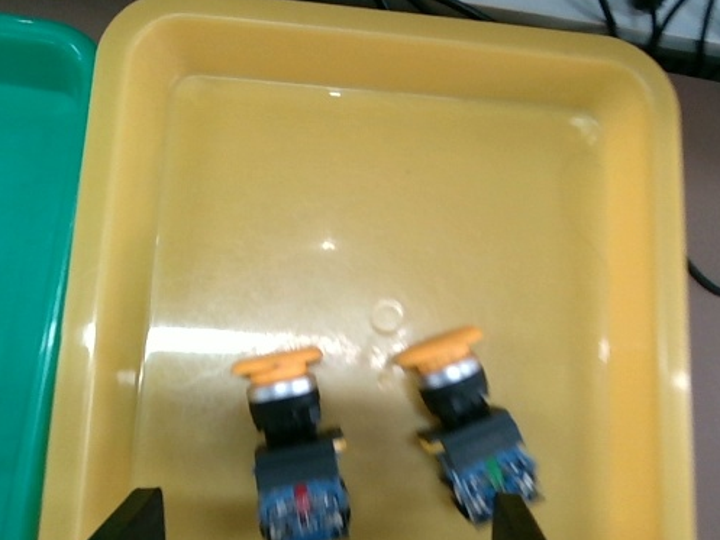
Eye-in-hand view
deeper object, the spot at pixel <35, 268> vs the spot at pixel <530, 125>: The spot at pixel <530, 125>.
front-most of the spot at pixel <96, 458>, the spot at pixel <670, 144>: The spot at pixel <96, 458>.
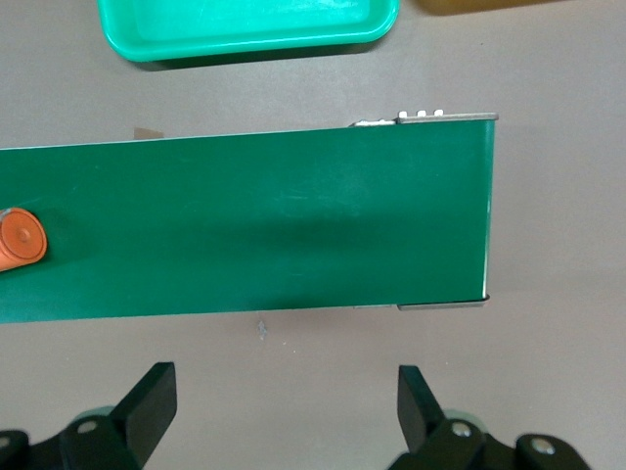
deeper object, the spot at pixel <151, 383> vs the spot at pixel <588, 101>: The spot at pixel <588, 101>.
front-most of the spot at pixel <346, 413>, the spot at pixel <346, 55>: The spot at pixel <346, 55>.
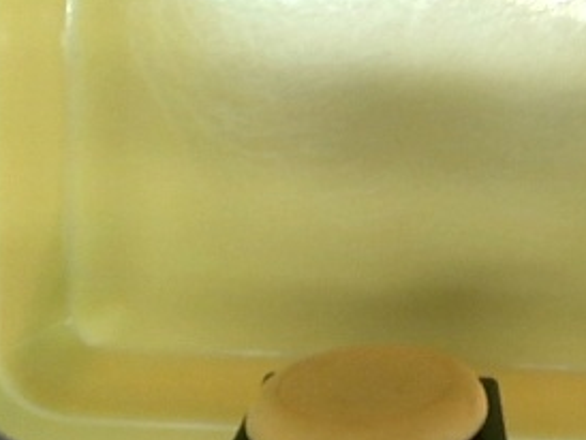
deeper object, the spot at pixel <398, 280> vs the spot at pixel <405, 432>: The spot at pixel <398, 280>.
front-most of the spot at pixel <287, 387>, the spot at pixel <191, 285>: The spot at pixel <287, 387>.
